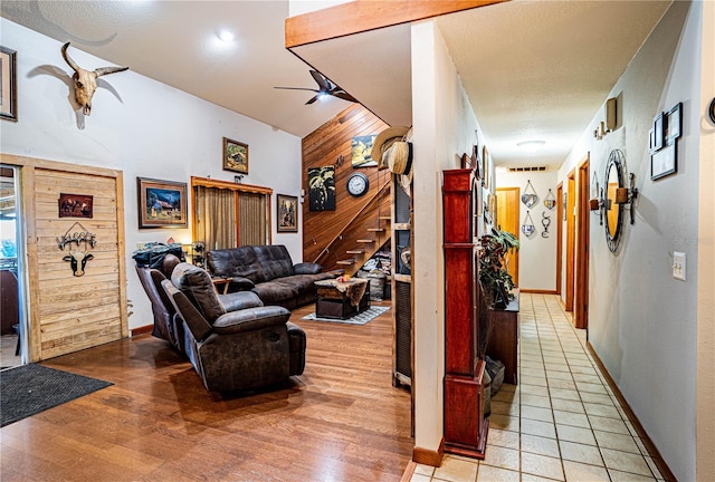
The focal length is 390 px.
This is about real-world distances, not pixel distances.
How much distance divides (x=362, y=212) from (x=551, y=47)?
550cm

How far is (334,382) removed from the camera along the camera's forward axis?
312 centimetres

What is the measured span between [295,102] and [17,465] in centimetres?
607

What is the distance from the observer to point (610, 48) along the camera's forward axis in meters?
2.38

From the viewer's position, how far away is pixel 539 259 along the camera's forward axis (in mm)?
7305

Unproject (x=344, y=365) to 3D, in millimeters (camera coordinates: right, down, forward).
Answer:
(-116, 1122, 3506)

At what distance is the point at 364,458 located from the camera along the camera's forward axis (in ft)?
6.83

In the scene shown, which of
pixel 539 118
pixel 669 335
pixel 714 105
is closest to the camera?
pixel 714 105

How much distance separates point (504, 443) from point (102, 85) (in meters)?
5.21

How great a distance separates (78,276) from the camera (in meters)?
4.17

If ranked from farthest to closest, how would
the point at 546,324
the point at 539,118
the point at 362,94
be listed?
the point at 546,324 > the point at 539,118 > the point at 362,94

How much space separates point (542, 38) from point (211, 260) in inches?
194

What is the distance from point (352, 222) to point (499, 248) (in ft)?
16.0

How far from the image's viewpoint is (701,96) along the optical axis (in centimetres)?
160

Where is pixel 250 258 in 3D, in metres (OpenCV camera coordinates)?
(-1.74, 0.28, 6.34)

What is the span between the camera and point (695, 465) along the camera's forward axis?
161 cm

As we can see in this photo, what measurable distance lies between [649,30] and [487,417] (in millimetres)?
2448

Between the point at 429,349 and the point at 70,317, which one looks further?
the point at 70,317

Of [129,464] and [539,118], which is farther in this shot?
[539,118]

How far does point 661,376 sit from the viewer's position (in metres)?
2.01

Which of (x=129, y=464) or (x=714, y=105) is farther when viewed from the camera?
(x=129, y=464)

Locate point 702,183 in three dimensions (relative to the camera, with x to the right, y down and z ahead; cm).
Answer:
(142, -24, 161)

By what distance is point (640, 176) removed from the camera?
2408 mm
